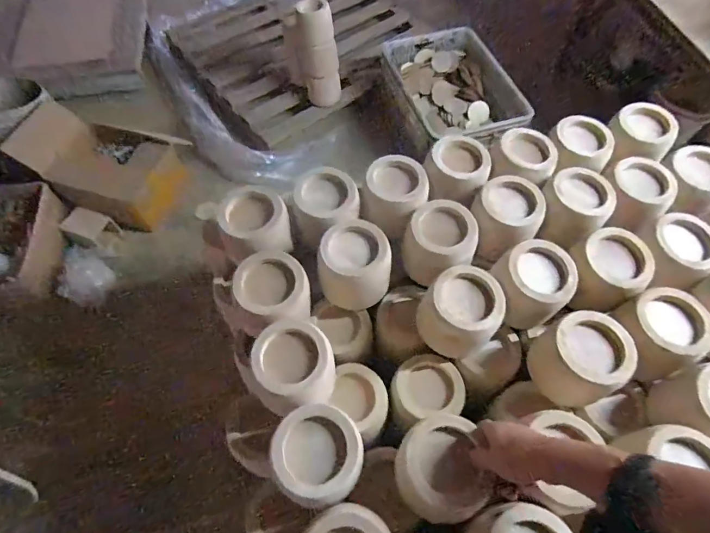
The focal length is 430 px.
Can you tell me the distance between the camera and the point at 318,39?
1532 mm

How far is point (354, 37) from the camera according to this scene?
2.133 m

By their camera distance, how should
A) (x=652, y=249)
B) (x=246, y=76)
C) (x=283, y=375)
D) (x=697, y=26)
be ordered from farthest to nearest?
(x=246, y=76) > (x=697, y=26) > (x=652, y=249) > (x=283, y=375)

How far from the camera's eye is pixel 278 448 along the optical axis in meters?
0.591

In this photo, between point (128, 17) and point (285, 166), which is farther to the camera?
point (128, 17)

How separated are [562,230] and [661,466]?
1.503ft

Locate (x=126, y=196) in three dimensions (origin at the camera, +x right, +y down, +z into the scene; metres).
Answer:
(-0.826, -0.253, 1.549)

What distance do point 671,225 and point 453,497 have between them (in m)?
0.624

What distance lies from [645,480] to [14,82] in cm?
189.3

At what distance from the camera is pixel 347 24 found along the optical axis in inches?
82.68

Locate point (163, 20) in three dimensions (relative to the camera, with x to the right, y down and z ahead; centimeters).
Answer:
(-82.7, -106.5, 185.5)

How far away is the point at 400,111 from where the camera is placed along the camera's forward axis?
5.391 feet

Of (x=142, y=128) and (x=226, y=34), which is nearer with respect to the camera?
(x=142, y=128)

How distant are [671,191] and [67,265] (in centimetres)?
168.7

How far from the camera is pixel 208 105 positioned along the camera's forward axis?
5.620 ft

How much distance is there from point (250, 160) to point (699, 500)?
1535mm

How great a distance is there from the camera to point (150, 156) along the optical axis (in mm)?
1580

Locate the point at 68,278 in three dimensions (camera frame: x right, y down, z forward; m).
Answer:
(-0.917, 0.037, 1.373)

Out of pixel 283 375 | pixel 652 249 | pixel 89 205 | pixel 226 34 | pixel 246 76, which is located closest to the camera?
pixel 283 375

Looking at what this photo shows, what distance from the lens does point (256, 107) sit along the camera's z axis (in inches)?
67.94

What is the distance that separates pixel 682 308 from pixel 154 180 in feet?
5.229

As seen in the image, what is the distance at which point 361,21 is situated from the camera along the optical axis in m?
2.083
